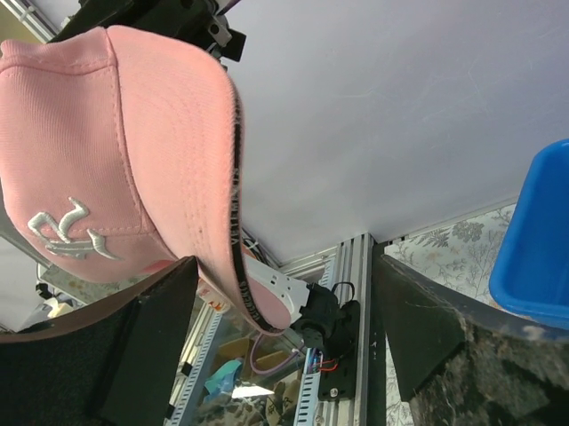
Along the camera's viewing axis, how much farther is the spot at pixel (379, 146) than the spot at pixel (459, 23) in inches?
6.5 in.
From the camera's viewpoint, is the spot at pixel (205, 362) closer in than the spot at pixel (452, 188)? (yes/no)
No.
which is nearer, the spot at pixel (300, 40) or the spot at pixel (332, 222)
The spot at pixel (300, 40).
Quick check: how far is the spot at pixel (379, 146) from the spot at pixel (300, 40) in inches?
10.2 in.
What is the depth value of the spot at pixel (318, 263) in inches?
36.1 in.
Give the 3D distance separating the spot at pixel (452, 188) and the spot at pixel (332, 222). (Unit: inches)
11.3 in.
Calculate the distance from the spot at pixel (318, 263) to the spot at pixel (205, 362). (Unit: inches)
15.5 in.
